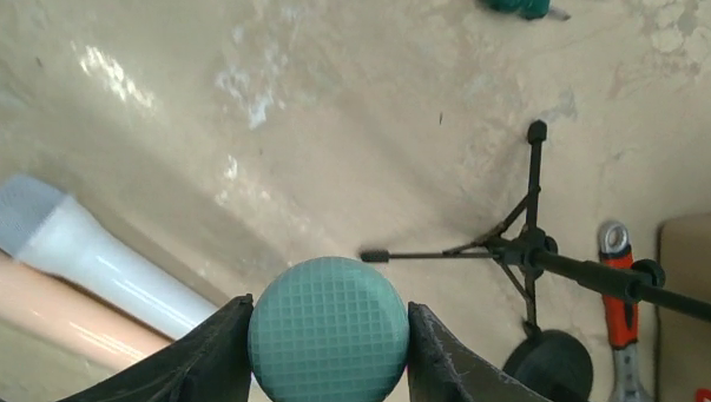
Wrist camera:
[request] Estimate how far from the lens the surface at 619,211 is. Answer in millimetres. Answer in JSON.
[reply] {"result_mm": 500}
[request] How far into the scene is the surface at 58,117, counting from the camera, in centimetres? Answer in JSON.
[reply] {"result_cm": 31.7}
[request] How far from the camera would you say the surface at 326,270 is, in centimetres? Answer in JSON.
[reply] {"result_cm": 11.8}
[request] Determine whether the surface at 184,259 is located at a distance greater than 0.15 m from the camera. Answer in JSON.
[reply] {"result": true}
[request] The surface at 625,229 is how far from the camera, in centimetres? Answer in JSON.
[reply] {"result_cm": 49.4}
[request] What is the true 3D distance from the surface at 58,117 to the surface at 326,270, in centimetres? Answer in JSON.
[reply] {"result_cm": 27.5}
